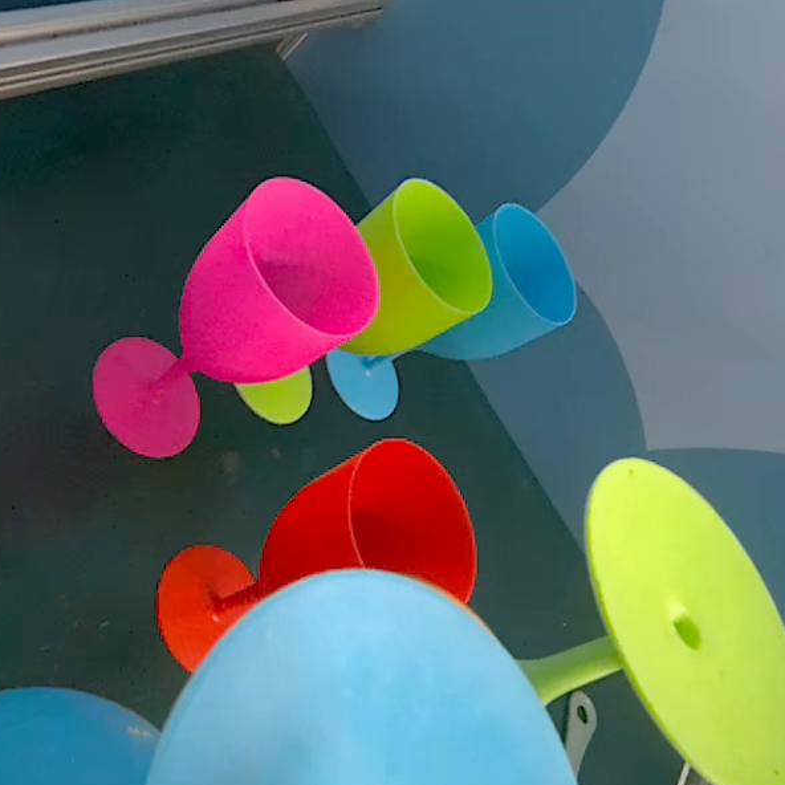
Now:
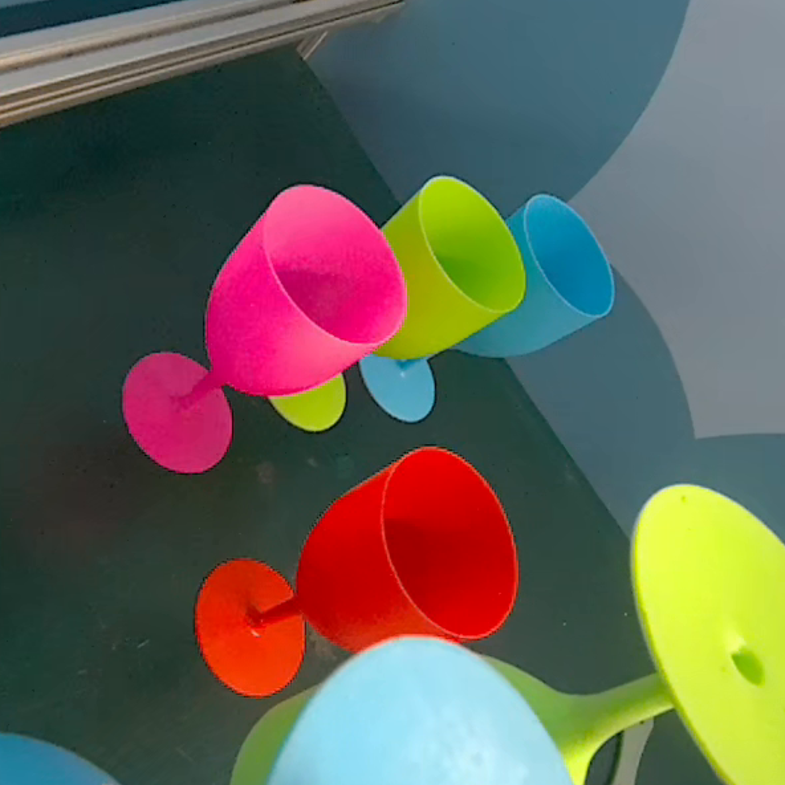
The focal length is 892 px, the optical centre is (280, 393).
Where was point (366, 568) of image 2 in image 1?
[330, 553]
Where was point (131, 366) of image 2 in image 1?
[103, 350]
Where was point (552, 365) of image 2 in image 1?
[511, 370]
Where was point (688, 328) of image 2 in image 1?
[643, 342]
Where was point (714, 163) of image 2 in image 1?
[674, 183]
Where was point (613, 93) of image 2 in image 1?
[581, 110]
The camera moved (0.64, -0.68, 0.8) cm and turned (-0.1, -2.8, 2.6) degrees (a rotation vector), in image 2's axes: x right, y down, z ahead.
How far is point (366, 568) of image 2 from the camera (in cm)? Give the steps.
Match in image 1: (330, 553)
Lens distortion: small, but non-square pixels can throw off triangulation
Depth: about 39.4 cm
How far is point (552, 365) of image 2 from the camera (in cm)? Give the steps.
Match in image 1: (511, 370)
Lens distortion: small
Corrected for the turn = (511, 370) rotated by (0.1, 2.8, -2.6) degrees = (557, 357)
Parallax in y = 357 - 365 = -8 px, too small to triangulate
Depth: about 81.4 cm
